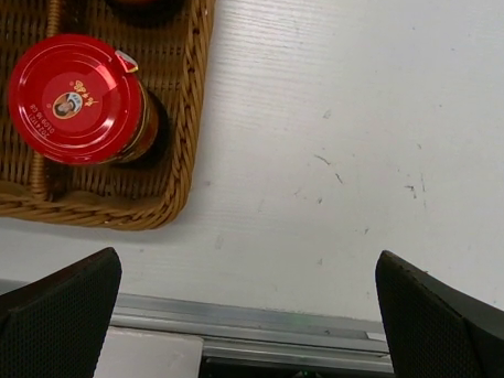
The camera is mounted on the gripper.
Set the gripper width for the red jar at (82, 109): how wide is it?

0.063 metres.

